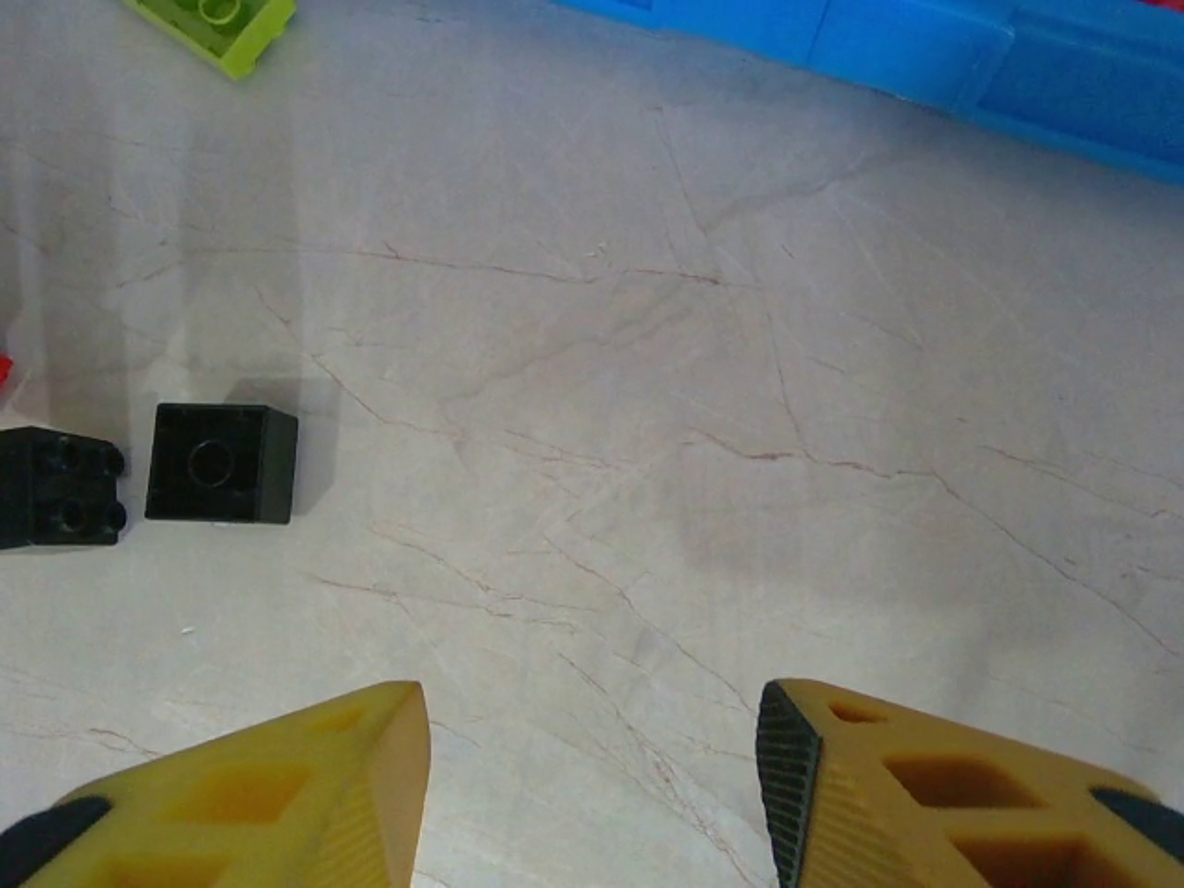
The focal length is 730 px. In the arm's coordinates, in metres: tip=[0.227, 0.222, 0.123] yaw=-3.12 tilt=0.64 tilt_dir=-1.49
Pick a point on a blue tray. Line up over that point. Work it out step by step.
Blue tray: pixel (1079, 74)
Spot straight below the gripper: (611, 643)
Error right in the picture: about 0.113 m
Error up in the picture: about 0.133 m
Picture right, in the arm's axes = (cos(yaw), sin(yaw)) = (cos(-3.12), sin(-3.12)) = (-1.000, -0.022)
Picture up, in the arm's axes = (-sin(yaw), cos(yaw)) = (0.022, -1.000)
Move = error right * picture right + error up * picture up = 0.113 * (-1.000, -0.022) + 0.133 * (0.022, -1.000) = (-0.110, -0.135) m
Goal = tip + move = (0.227, 0.222) + (-0.110, -0.135) = (0.117, 0.087) m
Distance to move = sqrt((-0.110)^2 + (-0.135)^2) = 0.174 m
Lined up before the move (within 0.02 m)? 0.174 >= 0.02, so no
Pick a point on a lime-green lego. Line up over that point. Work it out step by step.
Lime-green lego: pixel (228, 32)
Spot straight below the gripper: (611, 643)
Error right in the picture: about -0.116 m
Error up in the picture: about 0.188 m
Picture right, in the arm's axes = (cos(yaw), sin(yaw)) = (cos(-3.12), sin(-3.12)) = (-1.000, -0.022)
Picture up, in the arm's axes = (-sin(yaw), cos(yaw)) = (0.022, -1.000)
Move = error right * picture right + error up * picture up = -0.116 * (-1.000, -0.022) + 0.188 * (0.022, -1.000) = (0.120, -0.185) m
Goal = tip + move = (0.227, 0.222) + (0.120, -0.185) = (0.347, 0.037) m
Distance to move = sqrt(0.120^2 + (-0.185)^2) = 0.221 m
Lined up before the move (within 0.02 m)? 0.221 >= 0.02, so no
